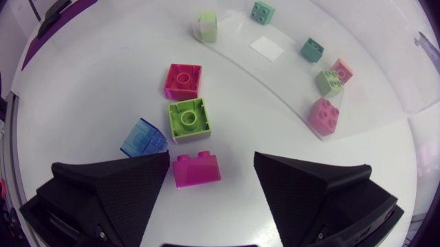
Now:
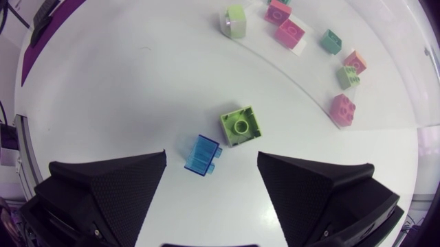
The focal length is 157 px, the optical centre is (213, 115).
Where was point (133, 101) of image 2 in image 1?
[102, 91]
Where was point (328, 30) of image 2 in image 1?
[308, 38]
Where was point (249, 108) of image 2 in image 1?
[201, 100]
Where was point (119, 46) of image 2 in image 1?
[105, 45]
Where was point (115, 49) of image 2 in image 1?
[101, 47]
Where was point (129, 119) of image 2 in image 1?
[94, 106]
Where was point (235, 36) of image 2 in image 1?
[206, 39]
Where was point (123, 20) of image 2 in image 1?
[115, 24]
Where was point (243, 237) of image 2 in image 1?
out of view
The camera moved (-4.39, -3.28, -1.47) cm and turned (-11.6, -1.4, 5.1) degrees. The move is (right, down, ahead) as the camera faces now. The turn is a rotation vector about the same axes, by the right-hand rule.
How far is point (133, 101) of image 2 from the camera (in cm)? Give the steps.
Same point in image 1: (102, 91)
Lens distortion: too large to triangulate
Depth ≈ 16.7 cm
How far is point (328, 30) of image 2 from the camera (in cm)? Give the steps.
Same point in image 1: (308, 38)
Lens distortion: too large to triangulate
Depth ≈ 17.3 cm
